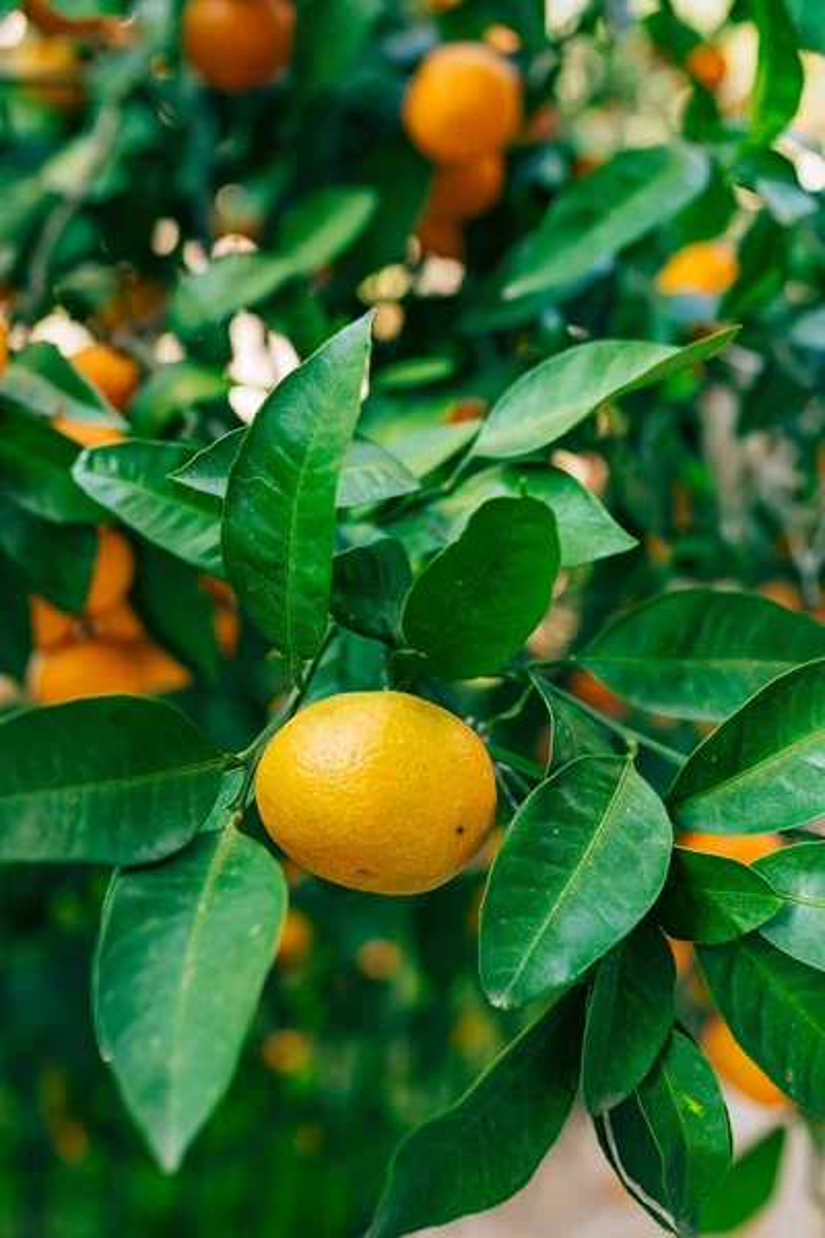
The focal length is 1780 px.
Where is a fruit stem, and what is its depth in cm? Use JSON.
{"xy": [625, 731], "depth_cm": 53.0}
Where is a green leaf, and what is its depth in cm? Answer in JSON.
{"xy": [293, 496], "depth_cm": 46.7}
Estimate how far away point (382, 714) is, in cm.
46.2
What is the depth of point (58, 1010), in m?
0.959
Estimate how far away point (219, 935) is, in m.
0.423
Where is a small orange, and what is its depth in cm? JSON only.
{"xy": [463, 104], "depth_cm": 76.7}
